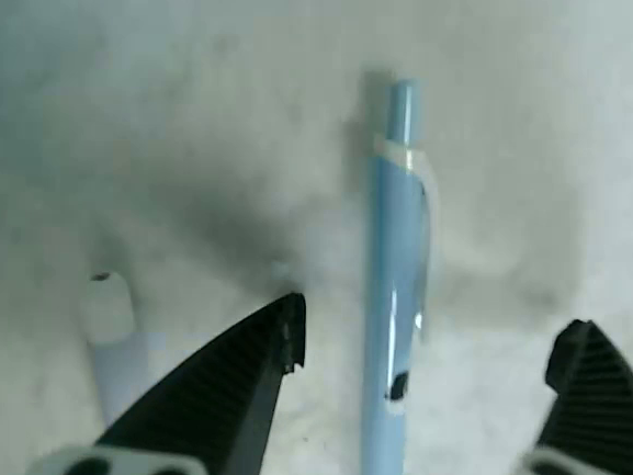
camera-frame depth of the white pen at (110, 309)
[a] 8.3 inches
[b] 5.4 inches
[b]

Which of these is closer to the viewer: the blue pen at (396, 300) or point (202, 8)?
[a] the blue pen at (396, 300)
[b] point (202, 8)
[b]

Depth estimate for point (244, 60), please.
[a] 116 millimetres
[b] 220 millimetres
[a]

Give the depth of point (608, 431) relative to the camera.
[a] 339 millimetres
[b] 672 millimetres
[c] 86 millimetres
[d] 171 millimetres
[c]

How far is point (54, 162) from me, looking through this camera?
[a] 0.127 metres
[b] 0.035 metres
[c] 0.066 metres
[a]

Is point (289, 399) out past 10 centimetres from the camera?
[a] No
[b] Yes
[b]

